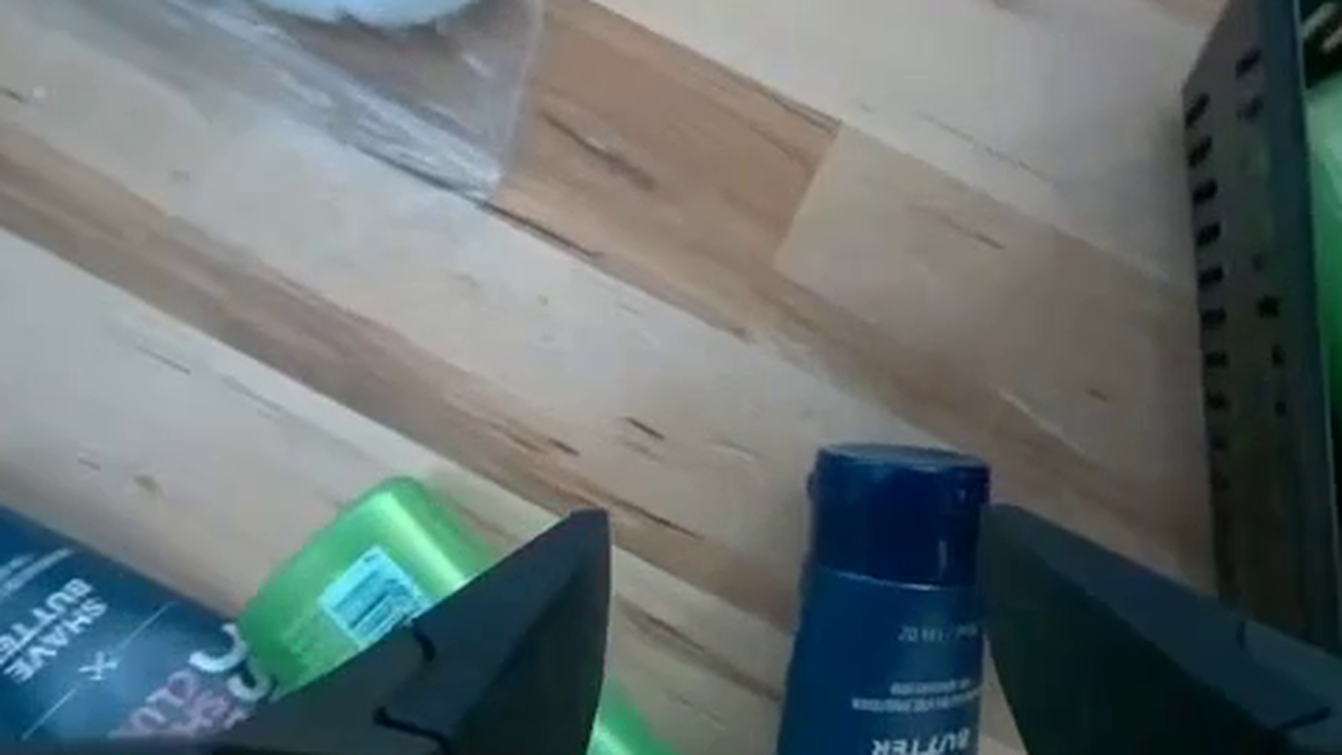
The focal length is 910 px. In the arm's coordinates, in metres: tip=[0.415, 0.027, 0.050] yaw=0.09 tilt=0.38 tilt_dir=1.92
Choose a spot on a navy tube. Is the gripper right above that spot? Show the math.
Navy tube: at (887, 664)
Going straight down, the gripper lands at: (813, 500)
Error right in the picture ≈ 0.012 m
Error up in the picture ≈ -0.025 m
Picture right, in the arm's axes = (cos(yaw), sin(yaw)) = (cos(0.09), sin(0.09)) = (0.996, 0.090)
Picture up, in the arm's axes = (-sin(yaw), cos(yaw)) = (-0.090, 0.996)
Move = error right × picture right + error up × picture up = 0.012 × (0.996, 0.090) + (-0.025) × (-0.090, 0.996) = (0.014, -0.024) m
New position = tip + move = (0.415, 0.027) + (0.014, -0.024) = (0.429, 0.003) m
Length of the move = √(0.014² + (-0.024)²) = 0.028 m
Lined up (within 0.02 m)? 0.028 ≥ 0.02, so no
